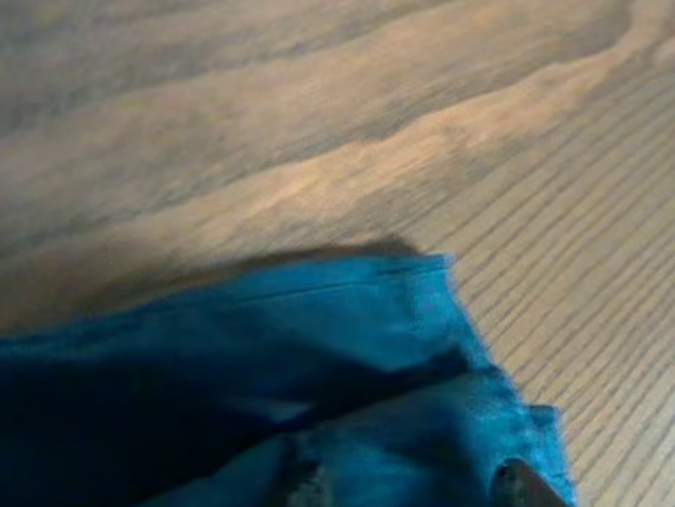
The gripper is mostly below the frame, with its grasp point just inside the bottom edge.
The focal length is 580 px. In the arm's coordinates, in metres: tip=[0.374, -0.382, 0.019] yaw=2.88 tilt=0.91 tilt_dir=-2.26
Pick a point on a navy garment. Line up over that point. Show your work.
Navy garment: pixel (64, 454)
Where the gripper would land: (373, 490)
Gap right in the picture ≈ -0.051 m
Gap up in the picture ≈ 0.005 m
Picture right, in the arm's axes = (cos(yaw), sin(yaw)) = (cos(2.88), sin(2.88)) = (-0.966, 0.259)
Picture up, in the arm's axes = (-sin(yaw), cos(yaw)) = (-0.259, -0.966)
Move = gap right × picture right + gap up × picture up = -0.051 × (-0.966, 0.259) + 0.005 × (-0.259, -0.966) = (0.048, -0.018) m
New position = tip + move = (0.374, -0.382) + (0.048, -0.018) = (0.422, -0.400) m
Length of the move = √(0.048² + (-0.018)²) = 0.051 m
Lined up before moving (within 0.02 m)? 0.051 ≥ 0.02, so no
